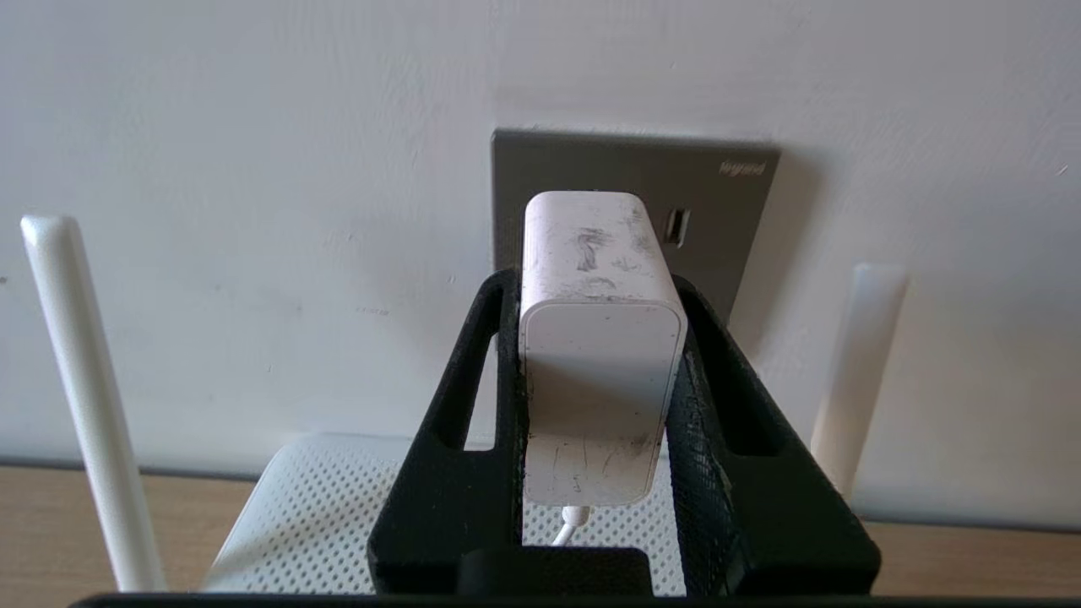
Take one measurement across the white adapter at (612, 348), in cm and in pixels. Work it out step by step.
True span ≈ 2.9 cm
Edge pixels: (519, 346), (682, 351)
Apparent span = √((682 - 519)² + (351 - 346)²) = 163 px
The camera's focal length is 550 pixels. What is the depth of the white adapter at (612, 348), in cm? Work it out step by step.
Depth = focal length · true span / apparent span = 550 · 2.9 / 163 = 9.8 cm
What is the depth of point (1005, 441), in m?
0.25
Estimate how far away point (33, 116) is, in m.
0.18
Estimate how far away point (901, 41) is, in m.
0.16
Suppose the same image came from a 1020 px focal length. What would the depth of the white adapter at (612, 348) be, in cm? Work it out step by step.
Depth = focal length · true span / apparent span = 1020 · 2.9 / 163 = 18.1 cm
